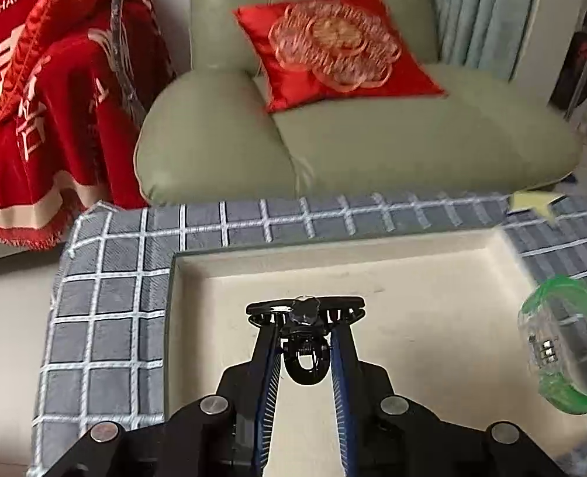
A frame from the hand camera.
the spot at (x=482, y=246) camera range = 310 millimetres
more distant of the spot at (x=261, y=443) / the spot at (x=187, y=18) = the spot at (x=187, y=18)
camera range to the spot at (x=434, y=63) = 1020 millimetres
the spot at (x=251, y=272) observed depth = 289 millimetres
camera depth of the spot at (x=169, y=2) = 1121 millimetres
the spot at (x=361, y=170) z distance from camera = 564 millimetres
